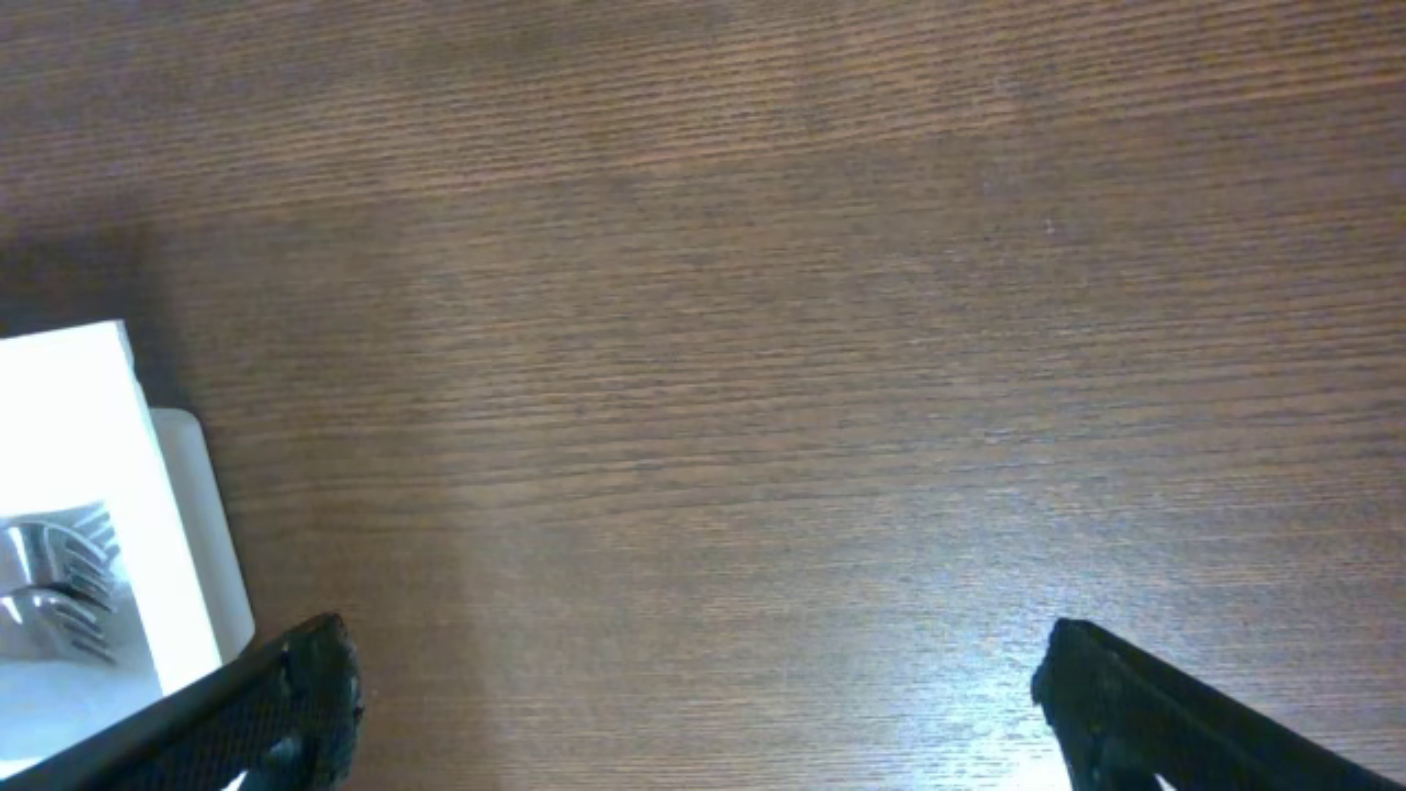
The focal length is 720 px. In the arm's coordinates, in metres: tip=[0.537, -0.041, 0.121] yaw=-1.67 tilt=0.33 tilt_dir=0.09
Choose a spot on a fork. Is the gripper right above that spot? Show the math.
Fork: at (51, 627)
Spot straight below the gripper: (724, 462)
Gap right in the picture ≈ -0.221 m
Gap up in the picture ≈ -0.058 m
Picture right, in the arm's axes = (cos(yaw), sin(yaw)) = (cos(-1.67), sin(-1.67)) = (-0.099, -0.995)
Picture up, in the arm's axes = (-sin(yaw), cos(yaw)) = (0.995, -0.099)
Move = gap right × picture right + gap up × picture up = -0.221 × (-0.099, -0.995) + (-0.058) × (0.995, -0.099) = (-0.036, 0.226) m
New position = tip + move = (0.537, -0.041) + (-0.036, 0.226) = (0.501, 0.185) m
Distance to move = √((-0.036)² + 0.226²) = 0.229 m
Lined up (within 0.02 m)? 0.229 ≥ 0.02, so no
